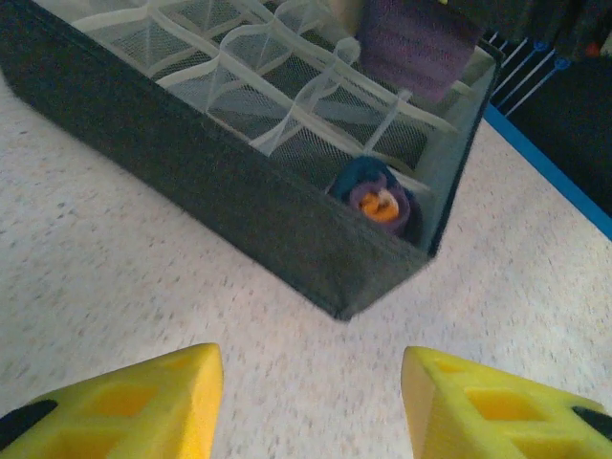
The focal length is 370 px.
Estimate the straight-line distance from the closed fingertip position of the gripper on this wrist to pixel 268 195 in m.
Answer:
0.14

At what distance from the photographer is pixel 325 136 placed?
25.3 cm

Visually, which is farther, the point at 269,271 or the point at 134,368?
the point at 269,271

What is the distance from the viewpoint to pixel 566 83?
49.1 centimetres

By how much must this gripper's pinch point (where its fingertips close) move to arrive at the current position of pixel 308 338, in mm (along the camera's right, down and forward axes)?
(1, 46, 179)

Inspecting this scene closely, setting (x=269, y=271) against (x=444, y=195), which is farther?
(x=269, y=271)

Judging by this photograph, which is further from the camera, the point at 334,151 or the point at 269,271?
the point at 269,271

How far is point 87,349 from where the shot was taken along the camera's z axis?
8.68 inches

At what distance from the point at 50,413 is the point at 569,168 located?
0.64 m

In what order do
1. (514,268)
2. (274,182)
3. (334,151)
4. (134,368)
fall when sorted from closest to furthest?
(134,368)
(274,182)
(334,151)
(514,268)

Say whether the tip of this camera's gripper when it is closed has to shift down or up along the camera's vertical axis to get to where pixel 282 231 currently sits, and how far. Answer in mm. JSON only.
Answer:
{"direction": "up", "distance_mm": 32}

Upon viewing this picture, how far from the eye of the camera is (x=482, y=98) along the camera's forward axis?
340 mm

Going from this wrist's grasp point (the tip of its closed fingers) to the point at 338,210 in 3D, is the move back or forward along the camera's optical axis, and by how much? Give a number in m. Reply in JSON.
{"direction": "forward", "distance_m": 0.110}

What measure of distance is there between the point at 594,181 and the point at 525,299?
0.892 ft

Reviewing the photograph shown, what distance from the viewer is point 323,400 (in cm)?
25.4

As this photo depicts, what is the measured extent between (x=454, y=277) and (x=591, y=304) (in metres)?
0.18

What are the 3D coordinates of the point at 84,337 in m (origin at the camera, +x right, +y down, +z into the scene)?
(-0.134, 0.065, 0.223)

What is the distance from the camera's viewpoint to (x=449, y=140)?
0.33 metres

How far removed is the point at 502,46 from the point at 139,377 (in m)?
0.62

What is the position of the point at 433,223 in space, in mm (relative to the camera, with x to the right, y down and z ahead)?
(82, -4, 239)

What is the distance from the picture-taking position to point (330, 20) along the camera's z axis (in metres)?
0.36

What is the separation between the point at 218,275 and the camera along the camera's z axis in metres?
0.27

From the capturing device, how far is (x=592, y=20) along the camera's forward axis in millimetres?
139

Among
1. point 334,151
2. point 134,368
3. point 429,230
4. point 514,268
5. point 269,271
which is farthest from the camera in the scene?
point 514,268

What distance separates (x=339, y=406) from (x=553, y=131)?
1.637 feet

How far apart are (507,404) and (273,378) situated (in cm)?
20.1

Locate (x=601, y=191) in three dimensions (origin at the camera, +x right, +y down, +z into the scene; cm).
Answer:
(41.3, -5.2, 51.5)
